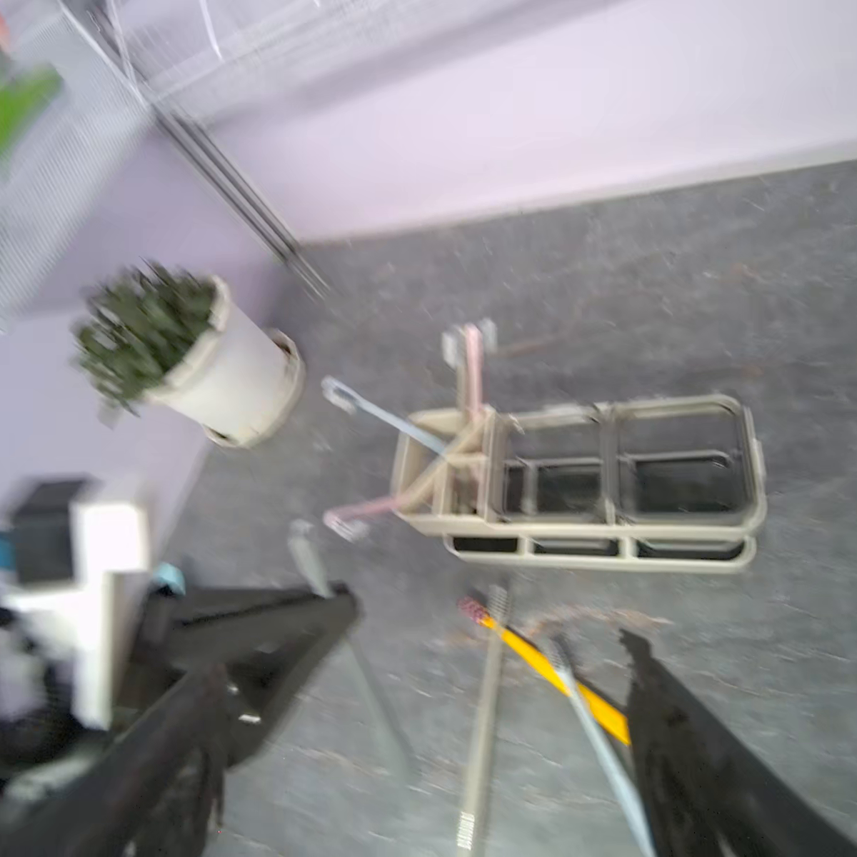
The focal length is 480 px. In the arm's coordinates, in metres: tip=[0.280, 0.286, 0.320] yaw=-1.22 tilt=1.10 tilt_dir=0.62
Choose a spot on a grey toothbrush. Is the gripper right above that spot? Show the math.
Grey toothbrush: pixel (618, 778)
Going straight down, the gripper lands at: (635, 735)
Error right in the picture ~ -0.015 m
Error up in the picture ~ -0.022 m
Picture right, in the arm's axes = (cos(yaw), sin(yaw)) = (cos(-1.22), sin(-1.22)) = (0.344, -0.939)
Picture up, in the arm's axes = (-sin(yaw), cos(yaw)) = (0.939, 0.344)
Move = error right * picture right + error up * picture up = -0.015 * (0.344, -0.939) + (-0.022) * (0.939, 0.344) = (-0.026, 0.007) m
Goal = tip + move = (0.280, 0.286) + (-0.026, 0.007) = (0.254, 0.293) m
Length of the move = sqrt((-0.026)**2 + 0.007**2) = 0.027 m
Lined up (within 0.02 m)? 0.027 >= 0.02, so no
